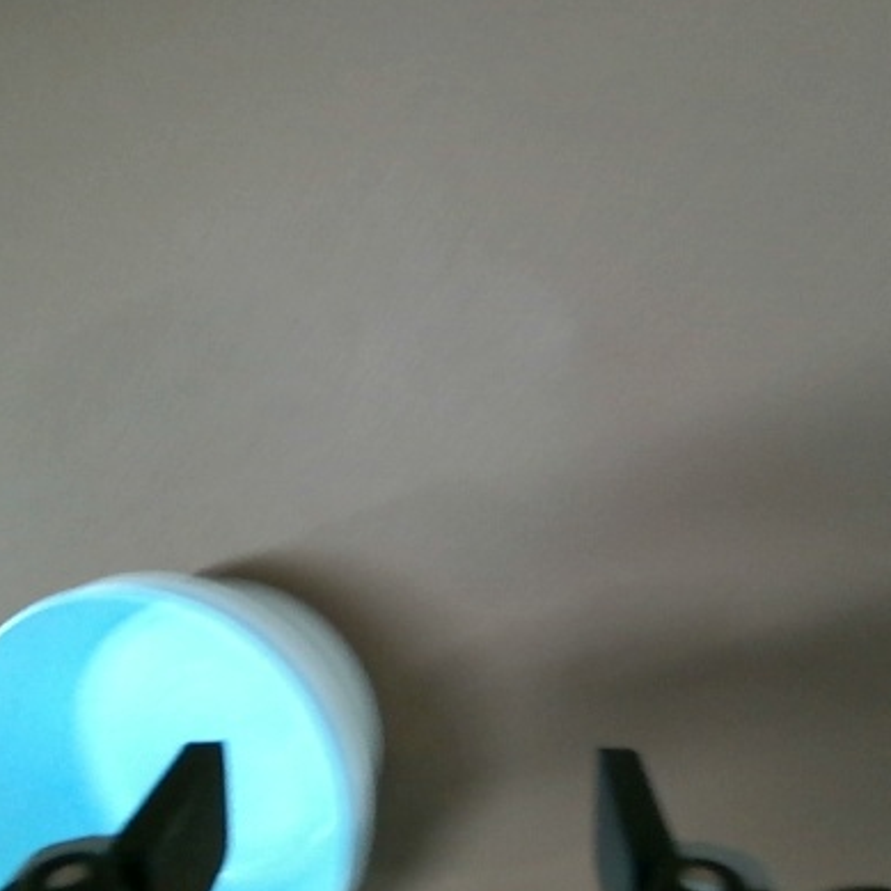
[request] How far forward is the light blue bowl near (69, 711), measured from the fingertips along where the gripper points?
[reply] 110 millimetres
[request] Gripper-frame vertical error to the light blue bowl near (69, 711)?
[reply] 31 millimetres down
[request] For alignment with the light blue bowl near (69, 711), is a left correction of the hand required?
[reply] yes
